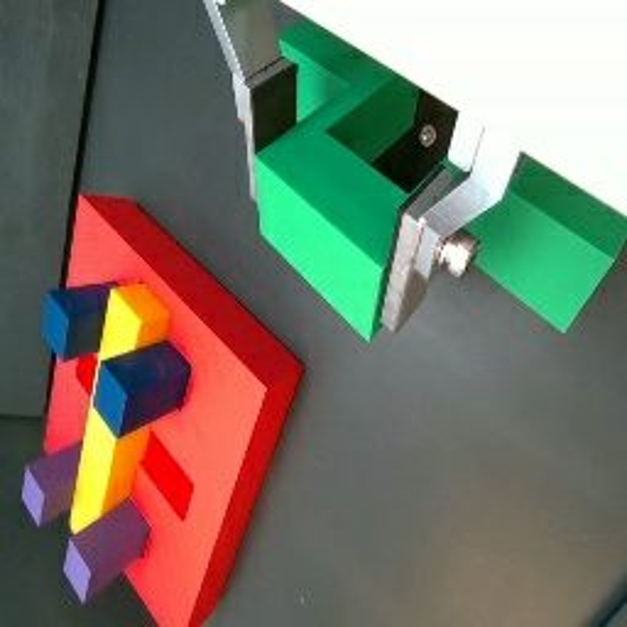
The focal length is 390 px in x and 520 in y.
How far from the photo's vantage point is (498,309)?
0.769 ft

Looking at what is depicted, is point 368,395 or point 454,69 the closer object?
point 454,69

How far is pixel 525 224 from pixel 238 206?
0.760ft

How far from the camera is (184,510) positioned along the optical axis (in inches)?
13.09

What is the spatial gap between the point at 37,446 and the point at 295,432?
1.275 feet

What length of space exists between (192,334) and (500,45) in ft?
0.858

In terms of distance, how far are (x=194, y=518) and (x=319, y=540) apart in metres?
0.104

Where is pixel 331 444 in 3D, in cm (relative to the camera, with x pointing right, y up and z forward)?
(2.0, -7.6, 30.3)

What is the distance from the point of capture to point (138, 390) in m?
0.257

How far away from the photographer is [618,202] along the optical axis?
6.2 cm

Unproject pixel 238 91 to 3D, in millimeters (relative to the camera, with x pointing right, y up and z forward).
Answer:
(-26, 64, 146)

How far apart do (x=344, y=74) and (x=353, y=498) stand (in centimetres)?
22.6

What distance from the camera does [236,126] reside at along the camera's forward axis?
31.7 cm

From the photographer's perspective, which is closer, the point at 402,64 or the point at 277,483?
the point at 402,64

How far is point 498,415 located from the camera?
0.241m

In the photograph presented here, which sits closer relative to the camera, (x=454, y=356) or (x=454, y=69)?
(x=454, y=69)

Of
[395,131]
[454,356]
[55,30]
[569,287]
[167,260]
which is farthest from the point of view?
[55,30]

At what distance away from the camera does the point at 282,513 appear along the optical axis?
33.5 cm

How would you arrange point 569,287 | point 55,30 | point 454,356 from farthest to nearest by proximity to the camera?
point 55,30 > point 454,356 > point 569,287

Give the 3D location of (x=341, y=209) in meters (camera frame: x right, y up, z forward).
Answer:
(0.013, 0.029, 0.139)

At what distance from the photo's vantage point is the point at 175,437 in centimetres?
31.6

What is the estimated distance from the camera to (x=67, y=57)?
1.255 feet

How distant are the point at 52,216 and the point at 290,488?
35.4 cm
